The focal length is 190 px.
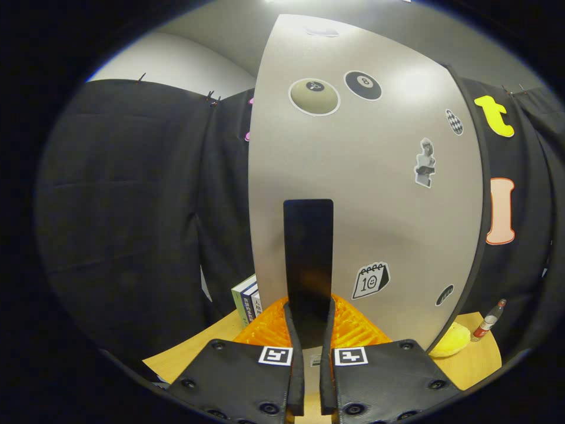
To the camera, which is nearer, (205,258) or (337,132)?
(337,132)

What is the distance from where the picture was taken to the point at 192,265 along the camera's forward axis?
2.677 feet

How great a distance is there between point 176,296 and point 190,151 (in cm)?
78.5

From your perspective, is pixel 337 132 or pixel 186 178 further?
pixel 186 178

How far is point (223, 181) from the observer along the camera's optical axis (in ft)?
2.76

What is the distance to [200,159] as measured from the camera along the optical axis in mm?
862

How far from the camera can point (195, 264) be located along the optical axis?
2.716 ft

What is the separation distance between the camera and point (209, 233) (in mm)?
869

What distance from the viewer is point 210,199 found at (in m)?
0.86

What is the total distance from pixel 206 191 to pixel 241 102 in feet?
1.75

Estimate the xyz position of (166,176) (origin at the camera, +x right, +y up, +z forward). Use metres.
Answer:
(-0.550, 0.191, 0.770)

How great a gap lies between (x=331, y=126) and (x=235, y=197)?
29.57 inches

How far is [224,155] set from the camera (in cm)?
84.9

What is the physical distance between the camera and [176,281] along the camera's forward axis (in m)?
0.76

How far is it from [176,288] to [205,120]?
0.95 m

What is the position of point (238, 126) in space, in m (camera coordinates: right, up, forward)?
(-0.226, 0.461, 0.818)

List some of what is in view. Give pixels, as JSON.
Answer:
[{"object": "red label", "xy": [481, 331]}, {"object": "flat black handle", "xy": [307, 247]}, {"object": "shoe cabinet door", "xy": [371, 176]}]
